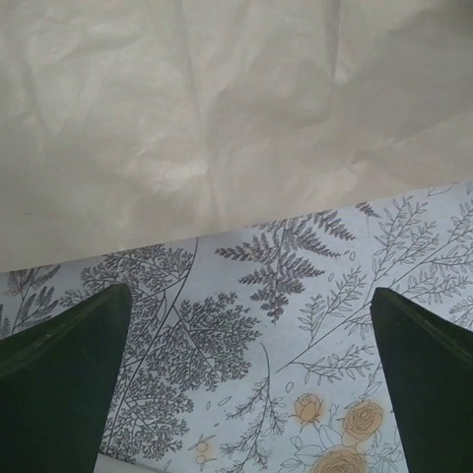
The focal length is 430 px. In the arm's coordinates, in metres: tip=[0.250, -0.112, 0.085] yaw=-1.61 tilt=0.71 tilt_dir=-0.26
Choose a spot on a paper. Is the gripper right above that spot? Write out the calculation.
Paper: at (67, 130)
Going straight down, the gripper lands at: (228, 249)
Gap right in the image ≈ -0.074 m
Gap up in the image ≈ 0.059 m
Image right, in the arm's axes = (cos(yaw), sin(yaw)) = (cos(-1.61), sin(-1.61)) = (-0.039, -0.999)
Image up, in the arm's axes = (-sin(yaw), cos(yaw)) = (0.999, -0.039)
Move = gap right * image right + gap up * image up = -0.074 * (-0.039, -0.999) + 0.059 * (0.999, -0.039) = (0.062, 0.072) m
Target = tip + move = (0.250, -0.112) + (0.062, 0.072) = (0.312, -0.040) m
Distance to move = sqrt(0.062^2 + 0.072^2) = 0.095 m
Lined up (within 0.02 m)? 0.095 >= 0.02, so no
